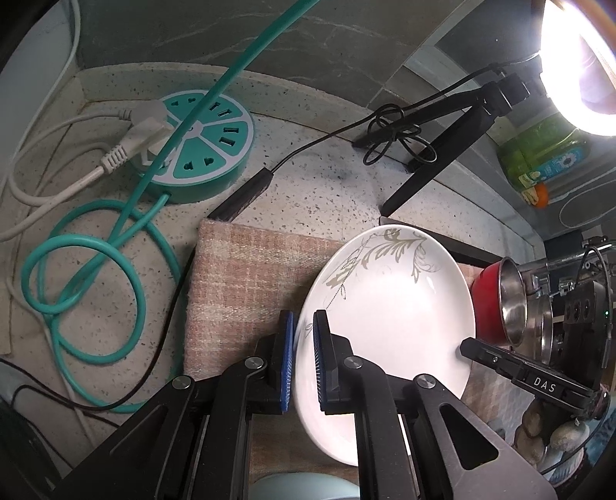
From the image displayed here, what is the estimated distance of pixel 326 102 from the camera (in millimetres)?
212

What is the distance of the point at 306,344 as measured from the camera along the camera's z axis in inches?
4.83

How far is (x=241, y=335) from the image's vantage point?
0.14 m

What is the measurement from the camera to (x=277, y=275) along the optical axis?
0.16m

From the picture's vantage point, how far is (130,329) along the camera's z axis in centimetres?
13.7

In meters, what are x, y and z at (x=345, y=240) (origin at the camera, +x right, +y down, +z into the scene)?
(0.040, -0.015, 0.226)

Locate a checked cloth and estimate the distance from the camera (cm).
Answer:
(246, 284), 14.8 cm

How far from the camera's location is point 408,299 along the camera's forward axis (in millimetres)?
184

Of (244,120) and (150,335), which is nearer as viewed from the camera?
(150,335)

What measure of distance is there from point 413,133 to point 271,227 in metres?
0.14

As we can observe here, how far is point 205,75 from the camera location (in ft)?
0.56

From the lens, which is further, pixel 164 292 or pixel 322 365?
pixel 164 292

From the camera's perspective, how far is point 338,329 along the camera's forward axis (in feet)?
0.51

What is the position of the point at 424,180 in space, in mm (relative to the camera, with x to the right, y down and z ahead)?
(117, -73, 203)

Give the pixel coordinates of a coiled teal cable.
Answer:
(89, 277)

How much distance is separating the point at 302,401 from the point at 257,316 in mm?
61

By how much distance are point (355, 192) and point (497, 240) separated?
1.258ft

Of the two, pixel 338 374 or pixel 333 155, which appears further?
pixel 333 155

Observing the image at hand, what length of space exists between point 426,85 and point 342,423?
1.378 ft

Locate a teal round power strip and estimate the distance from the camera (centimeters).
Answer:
(200,150), 16.3 centimeters
